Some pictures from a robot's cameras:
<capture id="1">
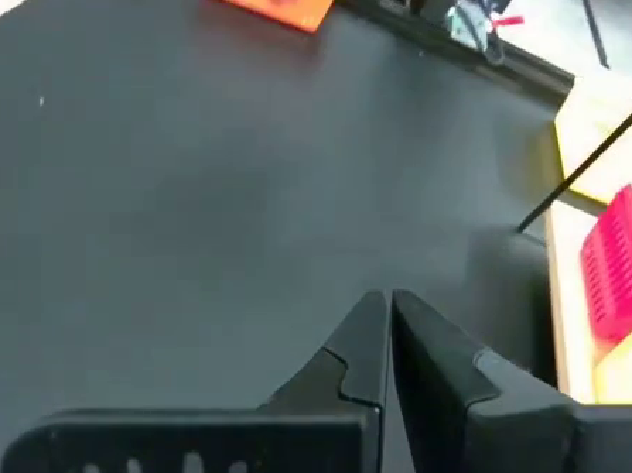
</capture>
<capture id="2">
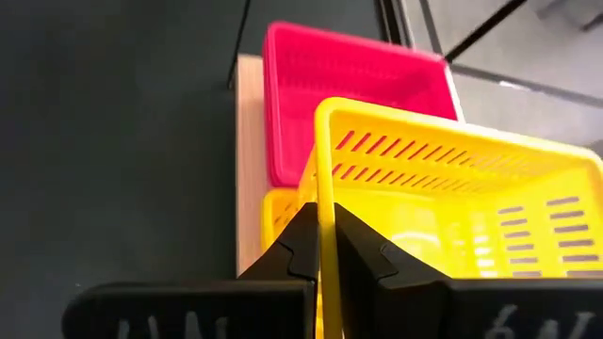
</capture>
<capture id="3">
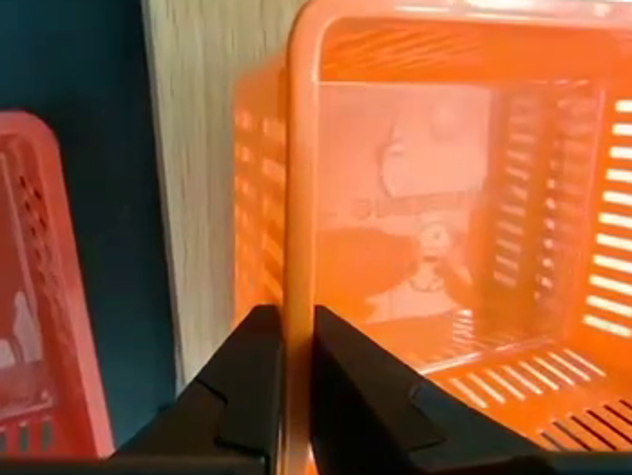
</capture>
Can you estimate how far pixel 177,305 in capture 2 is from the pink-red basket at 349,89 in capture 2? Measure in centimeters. 25.9 cm.
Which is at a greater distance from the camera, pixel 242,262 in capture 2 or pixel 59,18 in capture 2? Pixel 59,18 in capture 2.
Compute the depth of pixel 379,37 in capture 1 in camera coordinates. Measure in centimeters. 55.4 cm.
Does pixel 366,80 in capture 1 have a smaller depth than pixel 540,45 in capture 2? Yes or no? Yes.
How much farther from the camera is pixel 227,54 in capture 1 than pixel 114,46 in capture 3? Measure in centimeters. 27.9 cm.
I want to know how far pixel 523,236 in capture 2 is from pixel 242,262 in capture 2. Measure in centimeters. 18.1 cm.
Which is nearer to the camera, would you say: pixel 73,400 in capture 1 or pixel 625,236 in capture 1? Pixel 73,400 in capture 1.
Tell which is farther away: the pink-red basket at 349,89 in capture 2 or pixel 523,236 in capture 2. The pink-red basket at 349,89 in capture 2.
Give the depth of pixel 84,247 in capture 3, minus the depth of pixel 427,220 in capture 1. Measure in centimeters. -21.2 cm.
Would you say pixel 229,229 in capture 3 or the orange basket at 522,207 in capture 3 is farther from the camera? The orange basket at 522,207 in capture 3.
